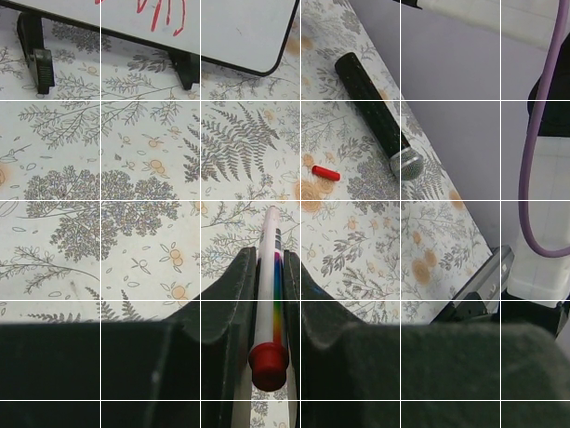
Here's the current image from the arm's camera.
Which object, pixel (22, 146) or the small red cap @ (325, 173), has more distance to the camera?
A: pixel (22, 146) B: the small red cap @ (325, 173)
B
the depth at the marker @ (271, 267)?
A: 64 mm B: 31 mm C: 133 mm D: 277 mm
C
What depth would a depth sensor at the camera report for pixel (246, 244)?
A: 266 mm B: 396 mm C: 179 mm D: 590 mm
B
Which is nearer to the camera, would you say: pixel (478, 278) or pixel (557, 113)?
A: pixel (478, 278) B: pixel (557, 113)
B
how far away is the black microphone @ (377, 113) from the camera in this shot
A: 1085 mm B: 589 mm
B
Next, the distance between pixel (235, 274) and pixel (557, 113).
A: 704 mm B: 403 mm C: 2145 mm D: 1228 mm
B
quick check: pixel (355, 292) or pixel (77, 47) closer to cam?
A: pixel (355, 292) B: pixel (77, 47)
B
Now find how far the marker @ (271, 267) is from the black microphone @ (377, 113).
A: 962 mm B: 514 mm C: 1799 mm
B
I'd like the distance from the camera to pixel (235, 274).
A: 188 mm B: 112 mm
B
